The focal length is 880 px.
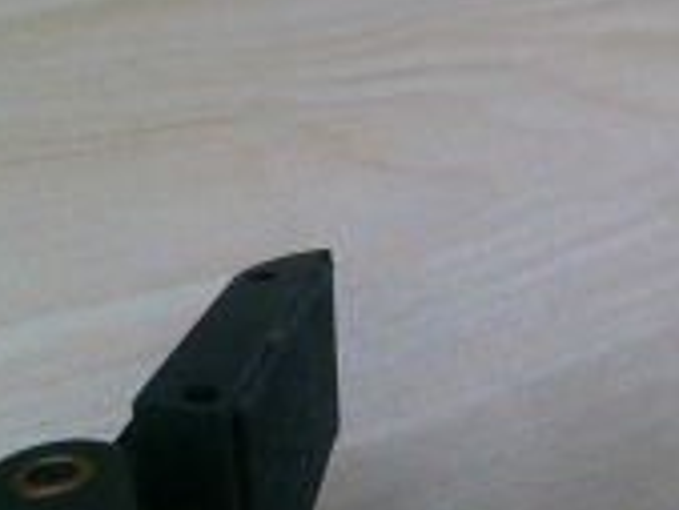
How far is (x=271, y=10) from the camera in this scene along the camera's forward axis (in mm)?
178

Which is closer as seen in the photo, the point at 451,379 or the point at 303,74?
the point at 451,379

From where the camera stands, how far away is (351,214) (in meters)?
0.153

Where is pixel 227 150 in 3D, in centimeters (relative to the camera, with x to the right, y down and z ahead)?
(-1.9, -1.8, 16.1)

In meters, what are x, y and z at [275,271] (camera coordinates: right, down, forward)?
(-0.007, 0.002, 0.100)

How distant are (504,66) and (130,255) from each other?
7.7 centimetres

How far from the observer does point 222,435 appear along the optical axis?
0.240 ft

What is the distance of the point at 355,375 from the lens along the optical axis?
0.452 feet

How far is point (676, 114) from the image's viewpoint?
6.34 inches

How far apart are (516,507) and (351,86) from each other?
8.4 cm

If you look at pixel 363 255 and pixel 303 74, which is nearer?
pixel 363 255

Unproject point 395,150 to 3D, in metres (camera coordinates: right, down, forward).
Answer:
(0.011, -0.019, 0.160)

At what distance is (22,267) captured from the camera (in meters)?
0.151

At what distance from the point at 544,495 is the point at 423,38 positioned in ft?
0.304

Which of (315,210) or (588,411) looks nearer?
(588,411)

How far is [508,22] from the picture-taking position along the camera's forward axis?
0.175 metres

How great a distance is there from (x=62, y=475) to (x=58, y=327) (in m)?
0.074

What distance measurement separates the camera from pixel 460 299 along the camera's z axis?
143 mm

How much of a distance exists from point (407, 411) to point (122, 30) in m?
0.093

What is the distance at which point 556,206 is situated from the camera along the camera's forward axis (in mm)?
152

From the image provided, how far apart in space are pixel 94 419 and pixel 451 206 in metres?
0.067
